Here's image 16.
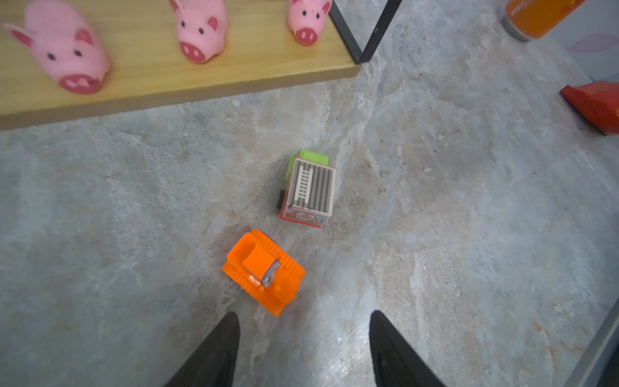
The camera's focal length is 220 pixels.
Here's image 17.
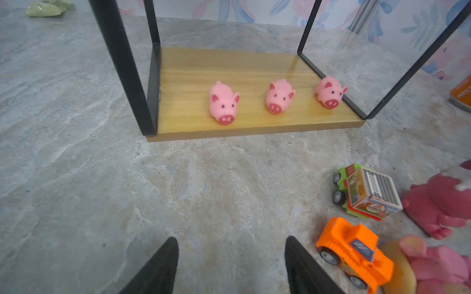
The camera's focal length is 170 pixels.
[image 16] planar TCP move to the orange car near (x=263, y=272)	Left 0.019 m / up 0.009 m.
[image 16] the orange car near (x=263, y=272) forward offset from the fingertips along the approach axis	0.019 m.
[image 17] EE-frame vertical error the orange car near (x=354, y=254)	Down 0.025 m.
